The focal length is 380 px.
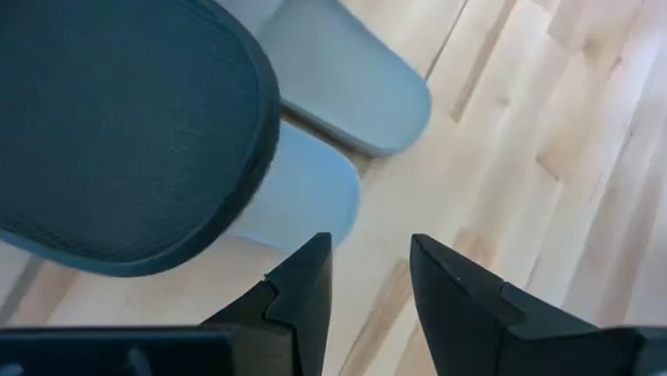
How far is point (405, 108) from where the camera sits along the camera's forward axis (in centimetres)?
29.1

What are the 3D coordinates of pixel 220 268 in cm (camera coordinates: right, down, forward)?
(-8.2, 5.8, 27.4)

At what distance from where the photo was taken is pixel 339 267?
299 millimetres

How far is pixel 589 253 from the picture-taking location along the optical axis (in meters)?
0.371

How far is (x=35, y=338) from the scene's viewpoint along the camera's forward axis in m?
0.035

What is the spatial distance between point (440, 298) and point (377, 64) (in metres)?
0.239

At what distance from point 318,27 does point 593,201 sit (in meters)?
0.321

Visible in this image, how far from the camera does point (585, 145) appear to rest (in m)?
0.376

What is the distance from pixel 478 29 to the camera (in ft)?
1.139

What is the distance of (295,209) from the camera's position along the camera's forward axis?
0.265 metres

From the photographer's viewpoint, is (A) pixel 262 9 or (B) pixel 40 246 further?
(A) pixel 262 9

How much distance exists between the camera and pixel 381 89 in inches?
11.32

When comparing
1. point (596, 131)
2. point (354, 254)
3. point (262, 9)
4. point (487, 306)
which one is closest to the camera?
point (487, 306)

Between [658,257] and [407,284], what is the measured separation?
0.299 metres

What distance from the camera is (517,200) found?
1.147 feet

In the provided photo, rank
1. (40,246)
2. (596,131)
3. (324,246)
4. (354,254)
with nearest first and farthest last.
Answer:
1. (324,246)
2. (40,246)
3. (354,254)
4. (596,131)

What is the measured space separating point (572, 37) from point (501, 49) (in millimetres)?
92

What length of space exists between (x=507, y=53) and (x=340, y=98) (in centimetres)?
19.0

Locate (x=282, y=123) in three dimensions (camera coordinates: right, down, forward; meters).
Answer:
(-0.036, -0.045, 0.265)

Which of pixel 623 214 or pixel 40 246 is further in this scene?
pixel 623 214

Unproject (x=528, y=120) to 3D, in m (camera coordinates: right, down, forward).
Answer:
(0.188, -0.066, 0.358)

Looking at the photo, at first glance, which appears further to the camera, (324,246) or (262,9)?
(262,9)

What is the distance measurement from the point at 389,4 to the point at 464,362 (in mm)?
318
